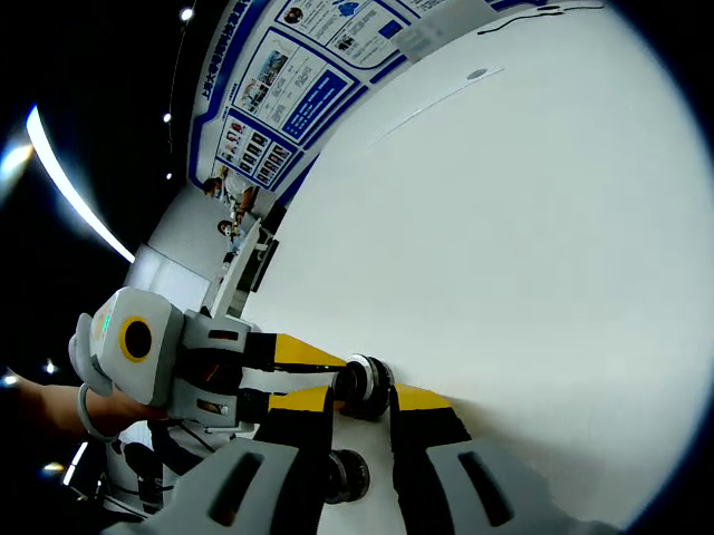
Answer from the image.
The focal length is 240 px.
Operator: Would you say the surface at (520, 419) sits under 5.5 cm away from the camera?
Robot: nope
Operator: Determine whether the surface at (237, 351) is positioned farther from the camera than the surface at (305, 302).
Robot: nope
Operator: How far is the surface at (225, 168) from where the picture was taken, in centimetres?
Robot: 296.2
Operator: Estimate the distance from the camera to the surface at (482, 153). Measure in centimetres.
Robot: 16.2
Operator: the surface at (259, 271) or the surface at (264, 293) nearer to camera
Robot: surface at (264, 293)
